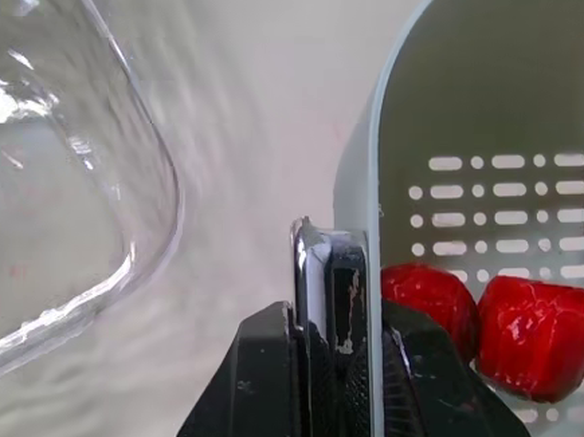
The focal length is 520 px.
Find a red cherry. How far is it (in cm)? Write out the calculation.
Location: (539, 326)
Edges: (525, 398), (544, 283)
Span in pixels = sqrt((544 - 525)^2 + (398 - 283)^2) = 117 px
Actual span: about 2.7 cm
Depth = focal length * actual span / span in pixels = 520 * 2.7 / 117 = 12.0 cm
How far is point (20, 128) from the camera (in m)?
0.244
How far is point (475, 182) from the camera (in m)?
0.139
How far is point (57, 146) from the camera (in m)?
0.247
